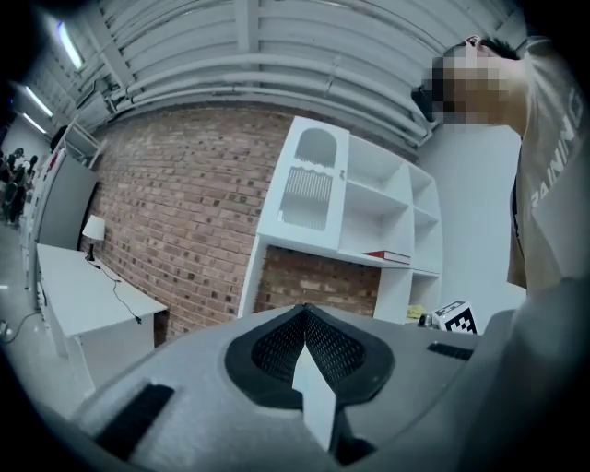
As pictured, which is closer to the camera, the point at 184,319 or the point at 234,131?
the point at 184,319

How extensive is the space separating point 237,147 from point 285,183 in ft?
2.269

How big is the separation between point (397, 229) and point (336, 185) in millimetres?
446

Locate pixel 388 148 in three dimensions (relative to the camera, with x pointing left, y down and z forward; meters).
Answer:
(-0.888, -0.855, 1.097)

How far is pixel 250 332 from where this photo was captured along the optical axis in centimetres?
6.7

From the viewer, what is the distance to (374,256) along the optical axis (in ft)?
1.904

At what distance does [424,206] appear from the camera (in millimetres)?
762

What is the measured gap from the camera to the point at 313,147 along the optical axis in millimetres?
599

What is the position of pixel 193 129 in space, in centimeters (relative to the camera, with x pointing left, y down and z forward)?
(90.0, -91.9, 86.0)

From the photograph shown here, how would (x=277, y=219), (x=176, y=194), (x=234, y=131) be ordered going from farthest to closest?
(x=234, y=131) > (x=176, y=194) > (x=277, y=219)

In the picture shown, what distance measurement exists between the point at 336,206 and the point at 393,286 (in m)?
0.526

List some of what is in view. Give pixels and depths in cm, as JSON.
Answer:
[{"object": "slatted door", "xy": [309, 185], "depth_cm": 54.0}]

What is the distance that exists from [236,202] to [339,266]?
743mm

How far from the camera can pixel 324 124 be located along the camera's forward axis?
0.613 m

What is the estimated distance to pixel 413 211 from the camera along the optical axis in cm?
62.4

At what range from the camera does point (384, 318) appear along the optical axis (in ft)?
2.018

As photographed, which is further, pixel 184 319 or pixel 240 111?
pixel 240 111

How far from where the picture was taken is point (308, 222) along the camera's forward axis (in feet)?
1.699
